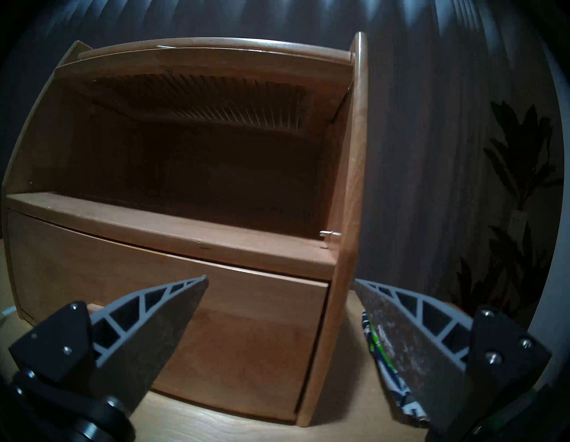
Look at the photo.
Q: Is the point at (368, 400) nearer to the camera than the point at (275, 404), or the other way round?
A: point at (275, 404)
Q: How far off is the point at (434, 210) from whoever took this picture? Answer in metres. Digits only.
A: 0.980
Q: Need the camera-distance difference: the point at (127, 152) minus the point at (344, 427). Answer in metres. Digits only.
A: 0.196
Q: The point at (439, 267): less than 2 metres from camera? Return a boolean.
A: true
Q: What's the distance from my viewpoint to the point at (167, 25)? Answer in metres. Digits only.
A: 0.941
